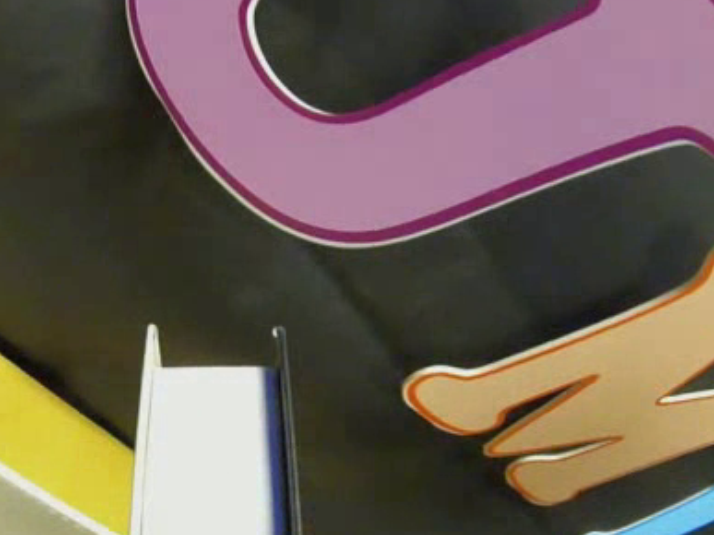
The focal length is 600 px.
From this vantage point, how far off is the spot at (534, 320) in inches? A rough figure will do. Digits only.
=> 17
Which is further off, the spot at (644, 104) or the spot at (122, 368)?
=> spot at (122, 368)
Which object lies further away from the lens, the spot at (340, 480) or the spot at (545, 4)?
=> spot at (340, 480)
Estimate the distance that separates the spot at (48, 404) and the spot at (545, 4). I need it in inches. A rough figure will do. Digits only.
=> 21
